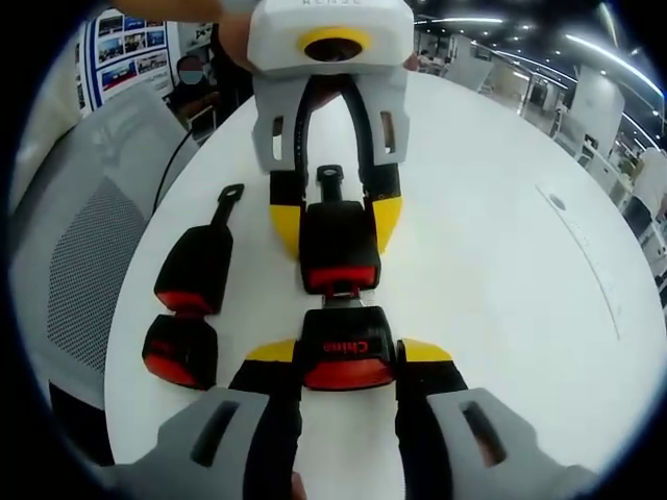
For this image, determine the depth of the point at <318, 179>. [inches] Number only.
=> 8.7
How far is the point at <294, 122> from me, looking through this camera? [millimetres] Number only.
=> 110
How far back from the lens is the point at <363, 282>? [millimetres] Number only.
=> 142
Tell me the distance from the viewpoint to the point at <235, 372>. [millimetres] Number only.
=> 116
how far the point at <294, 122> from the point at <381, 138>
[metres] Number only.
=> 0.053
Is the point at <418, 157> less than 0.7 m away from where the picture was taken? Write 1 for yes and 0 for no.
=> 1
